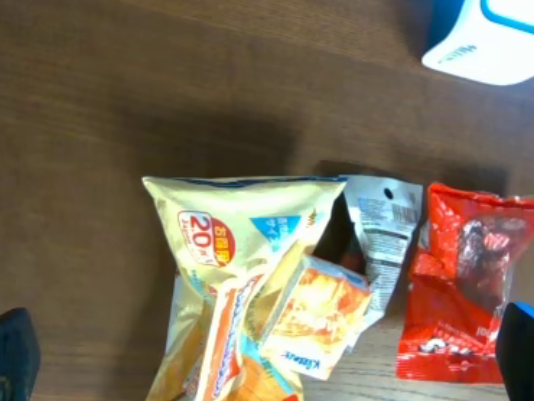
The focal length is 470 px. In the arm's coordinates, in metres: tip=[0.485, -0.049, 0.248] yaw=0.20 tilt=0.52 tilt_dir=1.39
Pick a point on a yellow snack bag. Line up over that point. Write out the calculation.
Yellow snack bag: at (243, 224)
Going straight down, the gripper lands at: (203, 231)
Error right in the picture ≈ 0.024 m
Error up in the picture ≈ 0.004 m
Picture right, in the arm's axes = (cos(yaw), sin(yaw)) = (cos(0.20), sin(0.20)) = (0.980, 0.199)
Picture up, in the arm's axes = (-sin(yaw), cos(yaw)) = (-0.199, 0.980)
Move = error right × picture right + error up × picture up = 0.024 × (0.980, 0.199) + 0.004 × (-0.199, 0.980) = (0.023, 0.009) m
New position = tip + move = (0.485, -0.049) + (0.023, 0.009) = (0.508, -0.040) m
Length of the move = √(0.023² + 0.009²) = 0.025 m
Lined up to begin with (within 0.02 m)? 0.025 ≥ 0.02, so no
